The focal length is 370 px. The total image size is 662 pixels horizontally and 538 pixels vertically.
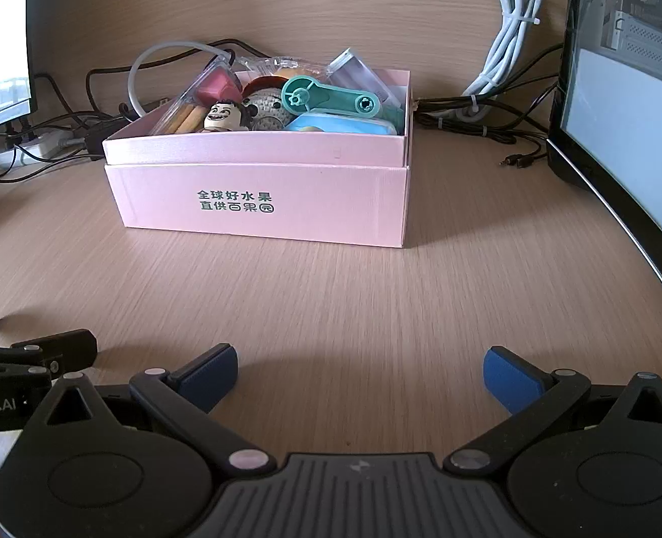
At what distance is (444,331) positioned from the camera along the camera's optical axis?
6.65 inches

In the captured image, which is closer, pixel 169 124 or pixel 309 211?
pixel 309 211

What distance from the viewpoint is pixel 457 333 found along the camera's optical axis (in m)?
0.168

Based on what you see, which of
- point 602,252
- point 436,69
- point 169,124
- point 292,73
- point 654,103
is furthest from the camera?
point 436,69

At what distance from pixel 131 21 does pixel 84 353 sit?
16.68 inches

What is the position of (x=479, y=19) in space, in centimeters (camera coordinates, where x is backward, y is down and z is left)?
(-30.8, -26.0, -15.0)

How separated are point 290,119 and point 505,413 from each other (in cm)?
22.1

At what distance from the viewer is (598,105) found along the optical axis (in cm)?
22.2

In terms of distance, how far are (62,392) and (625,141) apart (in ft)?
1.036

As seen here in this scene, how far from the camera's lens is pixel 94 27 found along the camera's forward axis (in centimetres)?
34.8

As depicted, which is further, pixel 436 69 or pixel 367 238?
pixel 436 69

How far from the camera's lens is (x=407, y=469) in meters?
0.054

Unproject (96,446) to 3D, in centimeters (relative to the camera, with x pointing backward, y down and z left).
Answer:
(-5.3, 3.2, 4.3)

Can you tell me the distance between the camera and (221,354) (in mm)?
123

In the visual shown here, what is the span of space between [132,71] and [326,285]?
1.065ft

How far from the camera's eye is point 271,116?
0.764 ft

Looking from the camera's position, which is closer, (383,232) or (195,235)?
(383,232)

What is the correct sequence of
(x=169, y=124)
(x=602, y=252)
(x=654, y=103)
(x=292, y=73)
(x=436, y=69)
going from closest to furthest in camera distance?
(x=654, y=103) < (x=602, y=252) < (x=169, y=124) < (x=292, y=73) < (x=436, y=69)

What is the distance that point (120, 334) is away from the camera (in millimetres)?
174

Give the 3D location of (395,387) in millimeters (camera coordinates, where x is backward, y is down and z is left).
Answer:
(-148, 49, -26)

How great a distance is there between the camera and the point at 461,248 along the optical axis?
0.216 meters

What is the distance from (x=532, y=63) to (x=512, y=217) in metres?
0.198

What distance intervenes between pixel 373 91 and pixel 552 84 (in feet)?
0.702
